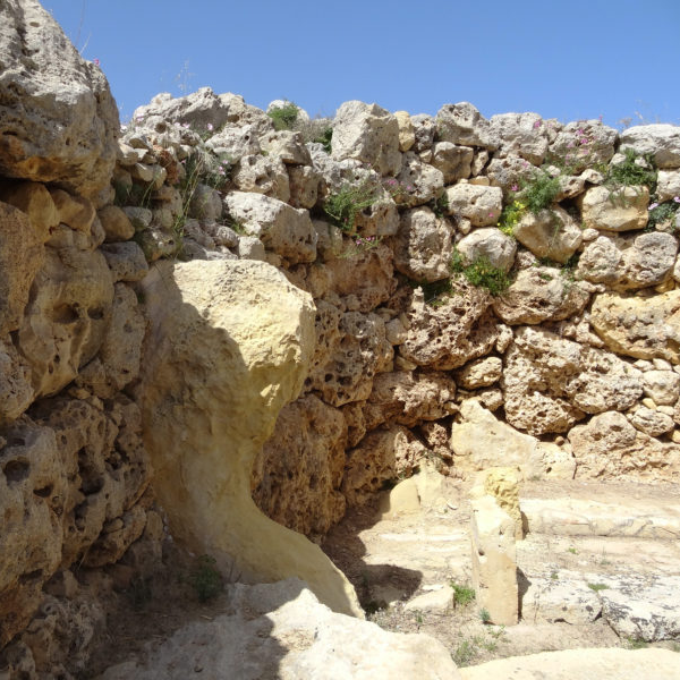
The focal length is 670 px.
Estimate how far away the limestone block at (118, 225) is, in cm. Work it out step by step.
Opposite edges: (110, 205), (122, 241)
Real size ≈ 21.5 cm
Size in the image = √((122 - 110)² + (241 - 205)²) = 38 px
Distance from the camera = focal length × real size / size in the image = 670 × 21.5 / 38 = 379.1 cm
